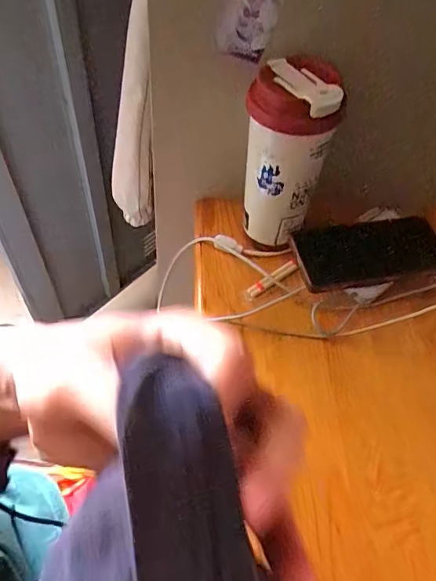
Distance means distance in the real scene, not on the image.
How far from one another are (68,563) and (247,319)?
1.014 feet

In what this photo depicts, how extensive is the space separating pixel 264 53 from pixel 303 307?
0.257 m

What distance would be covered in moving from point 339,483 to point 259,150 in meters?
0.308

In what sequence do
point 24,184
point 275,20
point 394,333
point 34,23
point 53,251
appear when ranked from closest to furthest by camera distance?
point 34,23 → point 275,20 → point 394,333 → point 24,184 → point 53,251

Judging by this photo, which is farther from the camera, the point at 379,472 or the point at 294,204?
the point at 294,204

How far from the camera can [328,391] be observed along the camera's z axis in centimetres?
43.1

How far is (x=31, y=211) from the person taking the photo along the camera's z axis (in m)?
0.783

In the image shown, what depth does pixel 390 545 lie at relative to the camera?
35.8cm

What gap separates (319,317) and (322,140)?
17.8cm

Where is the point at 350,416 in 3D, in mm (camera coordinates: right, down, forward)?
(123, 117, 418)

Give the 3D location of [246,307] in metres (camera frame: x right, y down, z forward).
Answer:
(0.031, 0.018, 0.487)

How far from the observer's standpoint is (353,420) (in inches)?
16.41

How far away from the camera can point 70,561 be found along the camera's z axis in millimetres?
180

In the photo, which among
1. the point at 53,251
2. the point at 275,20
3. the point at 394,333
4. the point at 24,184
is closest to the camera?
the point at 275,20

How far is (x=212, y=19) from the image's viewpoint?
1.183 ft

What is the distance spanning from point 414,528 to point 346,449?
0.255 feet

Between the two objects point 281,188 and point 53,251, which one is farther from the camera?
point 53,251

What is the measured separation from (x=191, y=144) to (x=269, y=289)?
26.9 centimetres

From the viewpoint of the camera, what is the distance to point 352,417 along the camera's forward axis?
418 mm

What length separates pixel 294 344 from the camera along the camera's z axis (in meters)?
0.463

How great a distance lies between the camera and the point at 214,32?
0.392 metres

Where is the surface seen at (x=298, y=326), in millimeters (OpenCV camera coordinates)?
(83, 38, 468)
